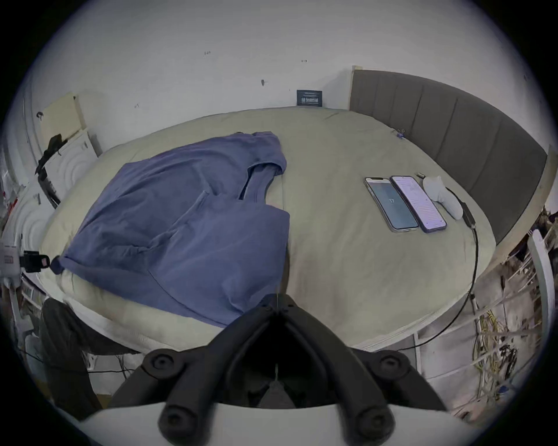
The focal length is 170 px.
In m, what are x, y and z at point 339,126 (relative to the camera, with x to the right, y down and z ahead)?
(0.233, -0.377, 0.542)

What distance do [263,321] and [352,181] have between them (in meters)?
0.318

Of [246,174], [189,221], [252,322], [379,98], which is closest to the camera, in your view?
[252,322]

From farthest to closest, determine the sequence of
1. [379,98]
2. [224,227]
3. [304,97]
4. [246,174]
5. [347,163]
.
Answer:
[304,97], [379,98], [347,163], [246,174], [224,227]

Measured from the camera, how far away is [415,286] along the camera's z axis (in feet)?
0.555

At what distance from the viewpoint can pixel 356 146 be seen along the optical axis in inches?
16.46

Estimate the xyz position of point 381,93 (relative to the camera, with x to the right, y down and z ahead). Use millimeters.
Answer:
(487, -620, 524)

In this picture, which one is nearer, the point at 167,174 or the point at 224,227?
the point at 224,227

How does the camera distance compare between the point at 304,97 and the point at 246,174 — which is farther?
the point at 304,97

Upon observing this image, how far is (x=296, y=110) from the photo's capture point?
781 millimetres

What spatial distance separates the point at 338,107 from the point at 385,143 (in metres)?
0.776

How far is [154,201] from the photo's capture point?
0.279m

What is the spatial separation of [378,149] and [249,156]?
37.7cm

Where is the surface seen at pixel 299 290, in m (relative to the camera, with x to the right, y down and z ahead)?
(0.024, 0.079, 0.184)

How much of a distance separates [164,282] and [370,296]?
261mm

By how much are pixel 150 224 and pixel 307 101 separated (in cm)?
116.3

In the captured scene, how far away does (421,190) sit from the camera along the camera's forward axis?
11.17 inches

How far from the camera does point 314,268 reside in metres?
0.201

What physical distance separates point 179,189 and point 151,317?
9.86 inches

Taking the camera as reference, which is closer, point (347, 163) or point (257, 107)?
point (347, 163)

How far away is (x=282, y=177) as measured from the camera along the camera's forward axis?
1.056 ft

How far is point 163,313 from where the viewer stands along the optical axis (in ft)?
0.515

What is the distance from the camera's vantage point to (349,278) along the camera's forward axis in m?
0.190
